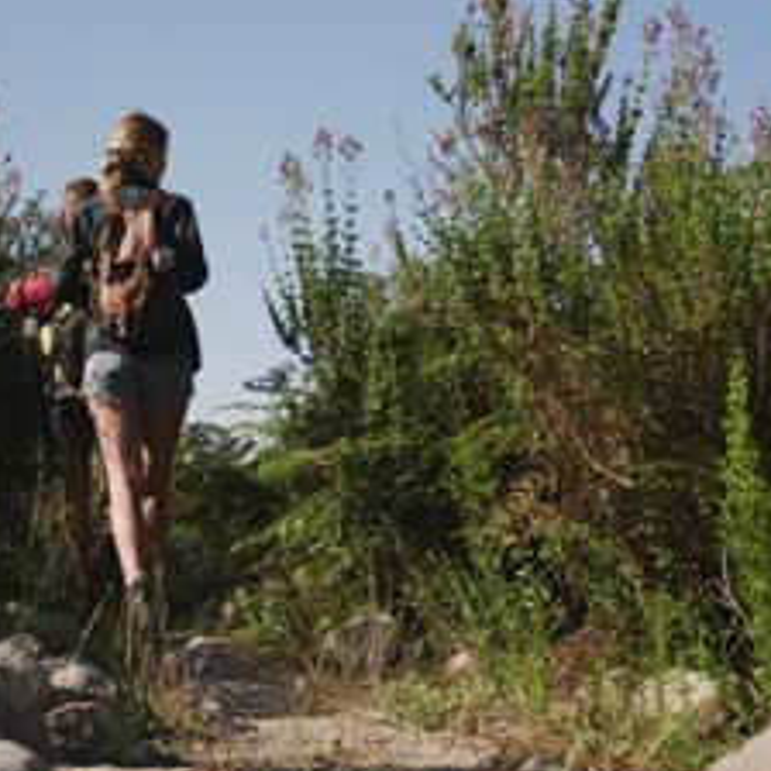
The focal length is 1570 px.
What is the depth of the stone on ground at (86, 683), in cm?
498.8
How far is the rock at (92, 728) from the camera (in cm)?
458.6
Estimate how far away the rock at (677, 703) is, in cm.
466.8
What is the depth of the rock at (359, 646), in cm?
610.5
